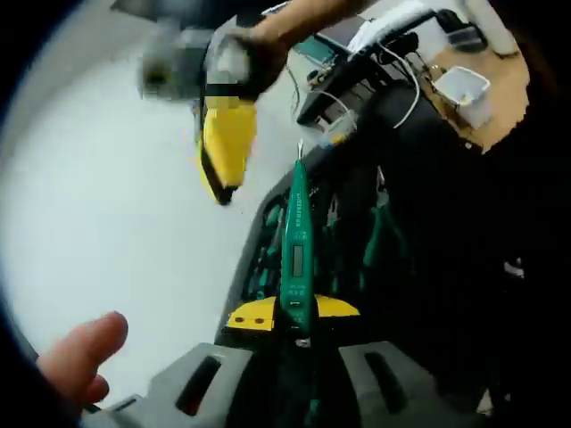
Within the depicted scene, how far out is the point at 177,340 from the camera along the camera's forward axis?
44.3 centimetres

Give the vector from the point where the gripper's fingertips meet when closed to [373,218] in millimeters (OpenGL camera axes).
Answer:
(90, 46, -58)

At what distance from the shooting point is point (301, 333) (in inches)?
3.28

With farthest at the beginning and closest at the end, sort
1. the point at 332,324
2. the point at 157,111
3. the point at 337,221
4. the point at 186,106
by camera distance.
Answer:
the point at 186,106
the point at 157,111
the point at 337,221
the point at 332,324

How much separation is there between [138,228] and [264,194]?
22.10 inches

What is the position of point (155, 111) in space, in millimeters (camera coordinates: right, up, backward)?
(-673, 515, -666)

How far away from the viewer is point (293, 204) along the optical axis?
0.12 metres

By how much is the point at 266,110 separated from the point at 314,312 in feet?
4.07

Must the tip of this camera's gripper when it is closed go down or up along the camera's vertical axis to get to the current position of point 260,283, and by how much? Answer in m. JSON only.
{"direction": "down", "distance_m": 0.080}

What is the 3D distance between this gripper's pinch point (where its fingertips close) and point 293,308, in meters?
0.03

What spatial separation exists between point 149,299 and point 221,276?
285 millimetres

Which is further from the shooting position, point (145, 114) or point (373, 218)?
point (145, 114)

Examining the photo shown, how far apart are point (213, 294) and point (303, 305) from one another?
0.61m

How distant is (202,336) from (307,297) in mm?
633

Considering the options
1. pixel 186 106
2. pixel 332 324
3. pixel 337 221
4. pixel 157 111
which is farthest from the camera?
pixel 186 106

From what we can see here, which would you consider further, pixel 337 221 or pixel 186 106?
pixel 186 106

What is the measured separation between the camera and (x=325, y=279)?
203 mm

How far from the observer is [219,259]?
64.3 cm

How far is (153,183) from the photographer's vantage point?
1.908ft

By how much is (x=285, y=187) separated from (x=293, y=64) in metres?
1.75

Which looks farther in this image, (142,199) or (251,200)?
(251,200)

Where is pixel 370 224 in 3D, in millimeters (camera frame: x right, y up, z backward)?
(84, -11, -182)

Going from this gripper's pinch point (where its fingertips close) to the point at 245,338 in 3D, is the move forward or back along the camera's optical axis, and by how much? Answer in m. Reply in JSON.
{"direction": "back", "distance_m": 0.060}

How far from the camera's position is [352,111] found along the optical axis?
378mm

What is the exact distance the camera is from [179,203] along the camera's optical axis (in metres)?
0.62

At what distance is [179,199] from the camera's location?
24.83 inches

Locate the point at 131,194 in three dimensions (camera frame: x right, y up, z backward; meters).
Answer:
(-0.587, 0.069, -0.517)
